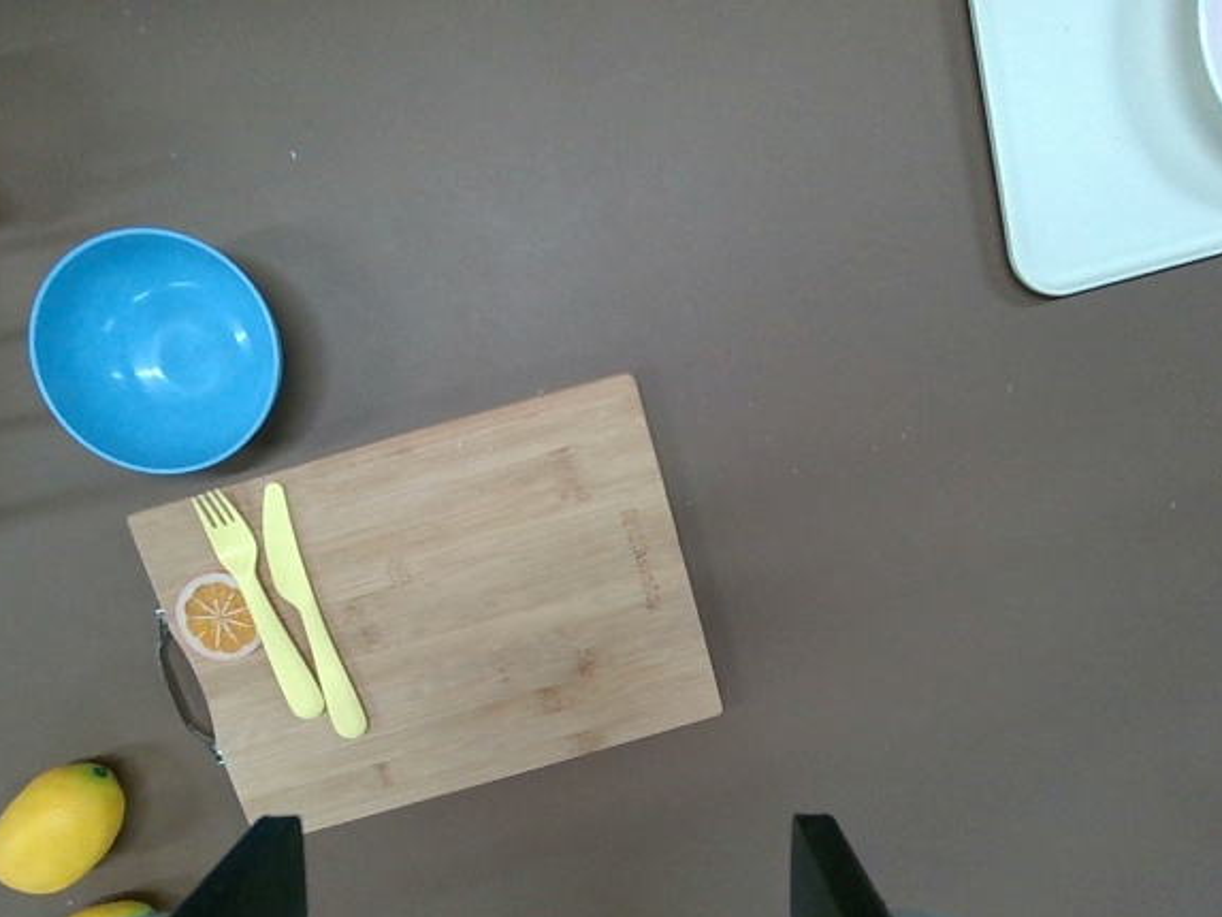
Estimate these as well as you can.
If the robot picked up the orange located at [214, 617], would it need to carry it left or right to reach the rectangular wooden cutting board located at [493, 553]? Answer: Right.
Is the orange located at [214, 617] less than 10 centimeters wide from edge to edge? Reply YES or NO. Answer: YES.
